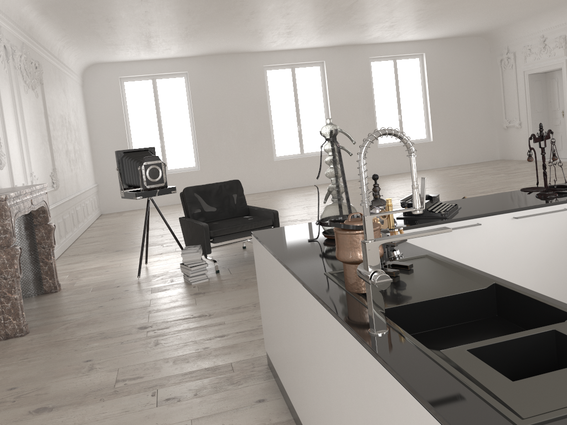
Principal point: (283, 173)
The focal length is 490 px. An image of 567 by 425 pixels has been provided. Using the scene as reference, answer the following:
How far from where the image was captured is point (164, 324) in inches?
163

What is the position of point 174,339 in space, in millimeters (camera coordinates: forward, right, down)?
(3803, -850, 1292)

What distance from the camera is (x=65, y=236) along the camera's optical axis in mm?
8265

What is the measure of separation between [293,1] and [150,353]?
22.3 ft

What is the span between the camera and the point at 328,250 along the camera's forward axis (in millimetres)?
2409

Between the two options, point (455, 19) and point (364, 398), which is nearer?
point (364, 398)

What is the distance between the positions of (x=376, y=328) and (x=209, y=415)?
5.59 feet

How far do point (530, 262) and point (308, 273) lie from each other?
166cm

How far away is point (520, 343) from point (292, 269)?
1038 millimetres

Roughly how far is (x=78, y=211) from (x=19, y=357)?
20.4ft

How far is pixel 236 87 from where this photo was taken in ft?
43.5

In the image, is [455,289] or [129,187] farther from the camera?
[129,187]

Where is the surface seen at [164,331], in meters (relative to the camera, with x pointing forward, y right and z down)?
(4.00, -0.97, 1.29)

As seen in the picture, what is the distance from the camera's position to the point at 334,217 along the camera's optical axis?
2593 mm

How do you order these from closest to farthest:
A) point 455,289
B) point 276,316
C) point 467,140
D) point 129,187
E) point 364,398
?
point 364,398, point 455,289, point 276,316, point 129,187, point 467,140

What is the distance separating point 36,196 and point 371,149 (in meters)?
10.5

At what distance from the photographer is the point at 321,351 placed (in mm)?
1810

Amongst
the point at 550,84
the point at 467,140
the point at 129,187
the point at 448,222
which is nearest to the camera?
the point at 448,222

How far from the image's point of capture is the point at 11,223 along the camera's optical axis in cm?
422

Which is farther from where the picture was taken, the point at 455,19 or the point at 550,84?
the point at 550,84

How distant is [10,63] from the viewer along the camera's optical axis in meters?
6.33

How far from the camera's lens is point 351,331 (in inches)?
56.6

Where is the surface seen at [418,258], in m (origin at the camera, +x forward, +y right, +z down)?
(2.10, 0.58, 0.37)
